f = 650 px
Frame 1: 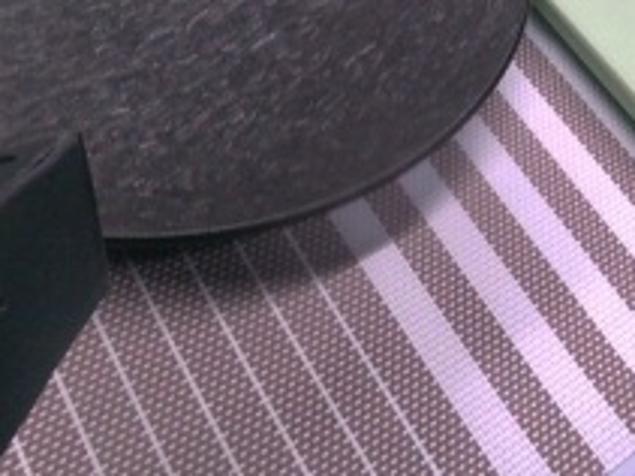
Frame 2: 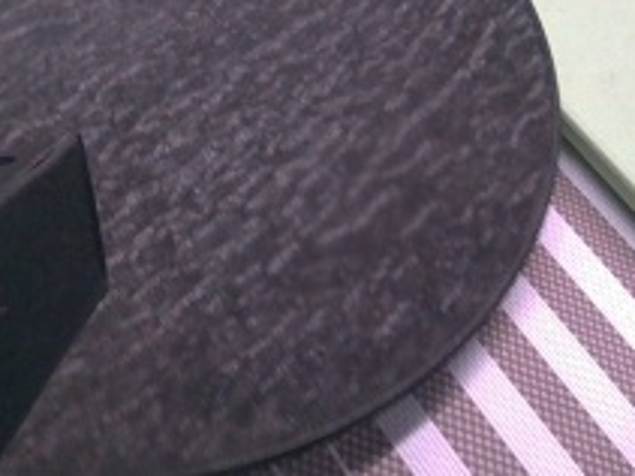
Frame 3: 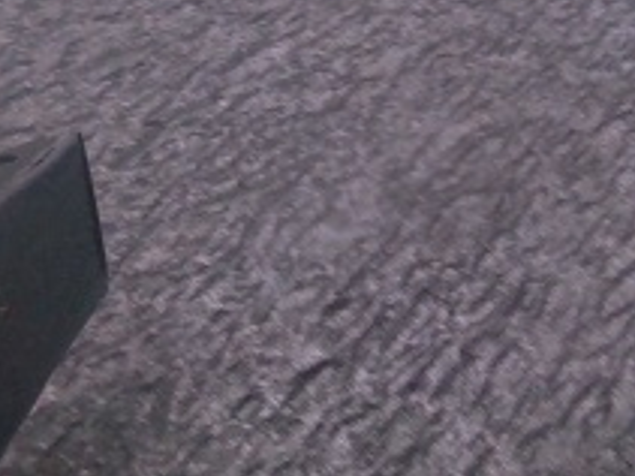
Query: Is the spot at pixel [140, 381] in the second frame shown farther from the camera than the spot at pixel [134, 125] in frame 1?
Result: Nope
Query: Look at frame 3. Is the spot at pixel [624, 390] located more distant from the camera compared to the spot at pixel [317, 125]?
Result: Nope
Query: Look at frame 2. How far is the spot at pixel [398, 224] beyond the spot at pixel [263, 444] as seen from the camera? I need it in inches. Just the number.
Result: 1.2
